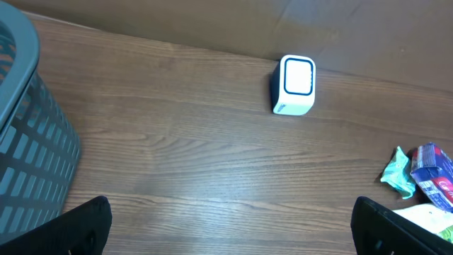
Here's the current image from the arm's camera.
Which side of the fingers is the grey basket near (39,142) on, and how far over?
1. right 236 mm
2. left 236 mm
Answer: 2. left 236 mm
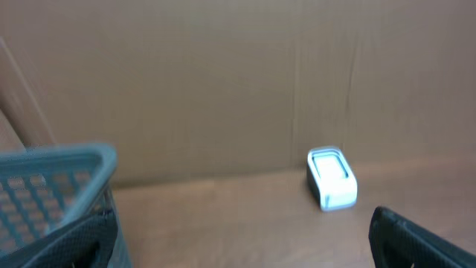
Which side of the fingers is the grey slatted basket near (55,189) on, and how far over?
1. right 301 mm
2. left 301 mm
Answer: 2. left 301 mm
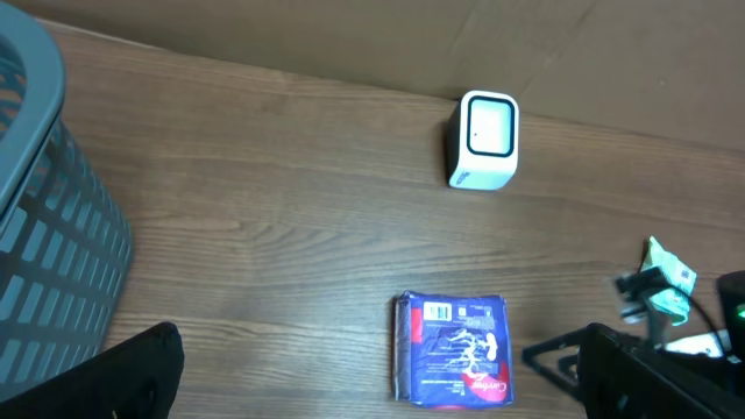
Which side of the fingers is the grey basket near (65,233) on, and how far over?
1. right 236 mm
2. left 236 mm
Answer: 2. left 236 mm
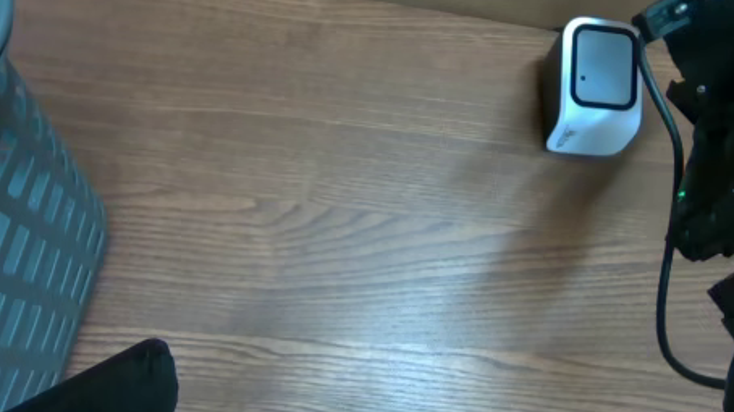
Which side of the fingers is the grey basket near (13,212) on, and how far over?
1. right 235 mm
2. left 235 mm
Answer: 2. left 235 mm
